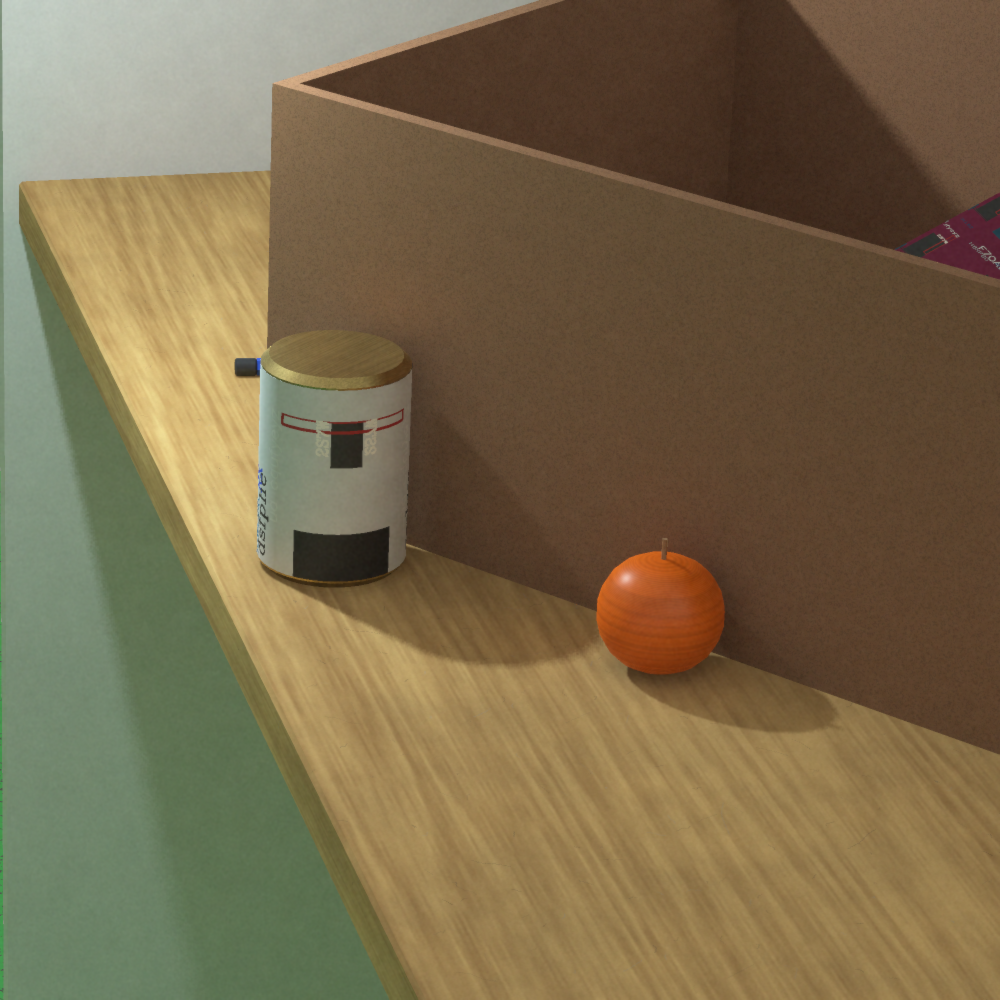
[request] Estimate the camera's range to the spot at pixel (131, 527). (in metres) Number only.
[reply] 2.69
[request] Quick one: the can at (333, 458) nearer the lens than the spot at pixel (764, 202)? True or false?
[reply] true
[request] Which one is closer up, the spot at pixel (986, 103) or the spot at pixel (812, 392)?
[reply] spot at pixel (812, 392)
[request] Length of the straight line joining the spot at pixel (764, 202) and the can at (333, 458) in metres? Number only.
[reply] 0.47
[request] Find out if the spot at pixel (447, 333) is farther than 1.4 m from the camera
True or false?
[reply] true
